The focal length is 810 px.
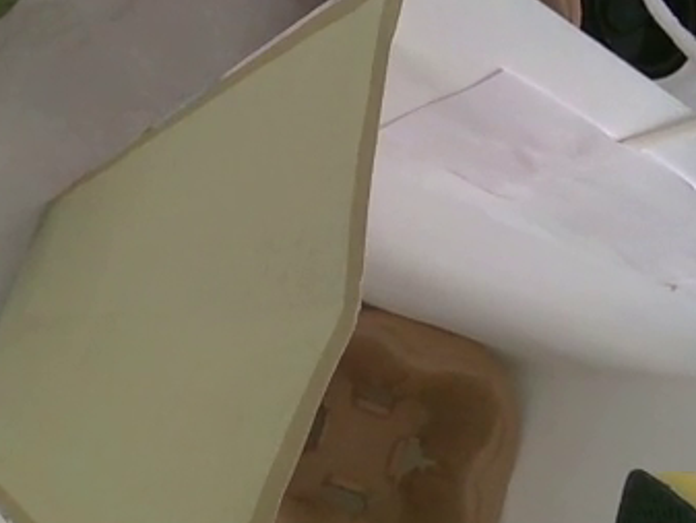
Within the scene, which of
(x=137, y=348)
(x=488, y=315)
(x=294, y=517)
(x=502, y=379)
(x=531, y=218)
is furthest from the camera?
(x=502, y=379)

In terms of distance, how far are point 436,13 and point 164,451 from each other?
0.085 meters

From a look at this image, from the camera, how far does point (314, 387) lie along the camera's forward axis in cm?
10.9

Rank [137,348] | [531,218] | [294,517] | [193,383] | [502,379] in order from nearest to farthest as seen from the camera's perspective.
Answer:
[193,383], [137,348], [531,218], [294,517], [502,379]

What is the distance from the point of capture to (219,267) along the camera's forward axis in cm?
14.6

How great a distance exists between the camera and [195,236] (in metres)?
0.163

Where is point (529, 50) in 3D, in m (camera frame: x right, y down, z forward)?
(0.031, -0.036, 0.141)

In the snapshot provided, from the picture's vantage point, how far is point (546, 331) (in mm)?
313

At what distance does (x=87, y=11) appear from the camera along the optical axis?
0.363 m

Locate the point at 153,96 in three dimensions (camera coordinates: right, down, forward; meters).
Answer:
(-0.093, -0.079, 0.377)

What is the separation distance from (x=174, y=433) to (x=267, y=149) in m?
0.052

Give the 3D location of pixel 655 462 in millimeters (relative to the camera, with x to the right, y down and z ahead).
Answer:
(112, 73, 313)

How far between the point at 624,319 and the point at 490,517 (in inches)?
4.86

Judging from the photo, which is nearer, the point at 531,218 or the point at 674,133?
the point at 674,133

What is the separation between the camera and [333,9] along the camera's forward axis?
0.141 m

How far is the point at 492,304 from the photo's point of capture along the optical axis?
0.298 meters

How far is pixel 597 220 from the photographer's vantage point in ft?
0.664

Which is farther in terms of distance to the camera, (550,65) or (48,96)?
(48,96)

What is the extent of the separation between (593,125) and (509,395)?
0.216 metres

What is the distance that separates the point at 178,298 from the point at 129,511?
0.041 metres

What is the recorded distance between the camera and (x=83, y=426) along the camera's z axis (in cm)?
17.7

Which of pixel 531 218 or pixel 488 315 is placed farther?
pixel 488 315

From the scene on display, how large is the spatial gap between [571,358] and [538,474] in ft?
0.169
